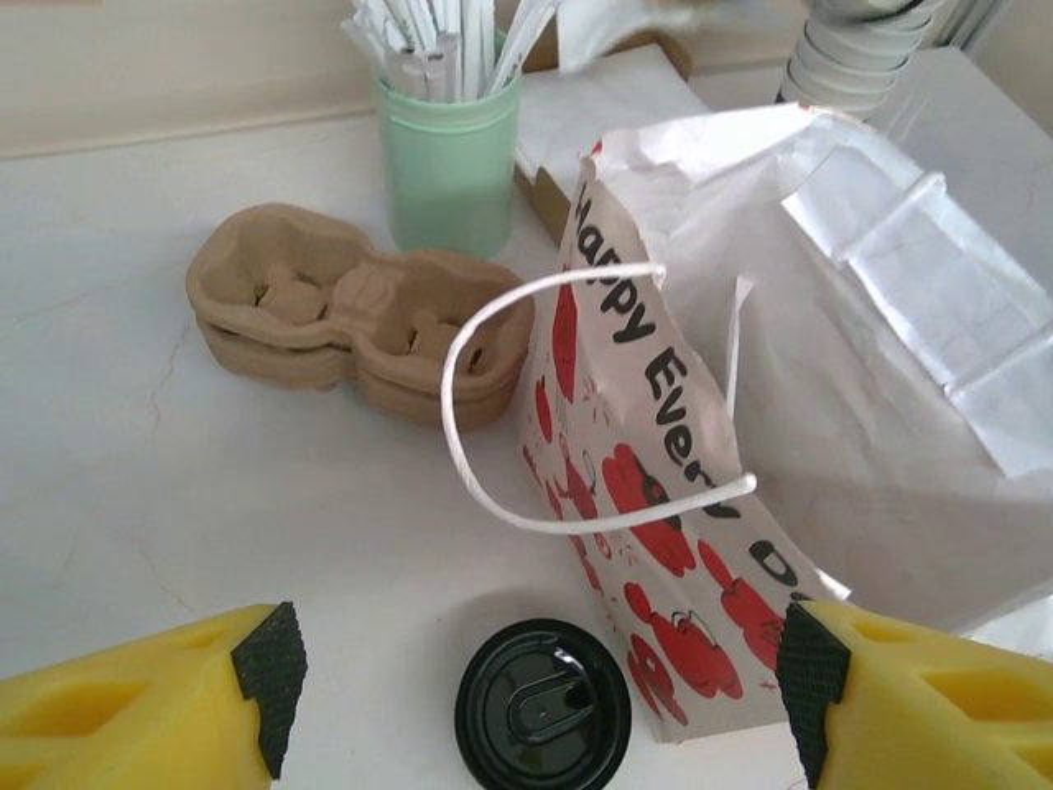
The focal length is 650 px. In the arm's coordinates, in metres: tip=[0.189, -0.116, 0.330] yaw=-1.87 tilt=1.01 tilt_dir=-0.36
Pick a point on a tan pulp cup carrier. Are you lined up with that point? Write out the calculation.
Tan pulp cup carrier: at (301, 305)
Going straight down, the gripper lands at: (487, 750)
Gap right in the picture ≈ -0.135 m
Gap up in the picture ≈ 0.266 m
Picture right, in the arm's axes = (cos(yaw), sin(yaw)) = (cos(-1.87), sin(-1.87)) = (-0.295, -0.956)
Picture up, in the arm's axes = (-sin(yaw), cos(yaw)) = (0.956, -0.295)
Move = gap right × picture right + gap up × picture up = -0.135 × (-0.295, -0.956) + 0.266 × (0.956, -0.295) = (0.294, 0.051) m
Goal = tip + move = (0.189, -0.116) + (0.294, 0.051) = (0.483, -0.065) m
Distance to move = √(0.294² + 0.051²) = 0.298 m
Lined up (within 0.02 m)? 0.298 ≥ 0.02, so no
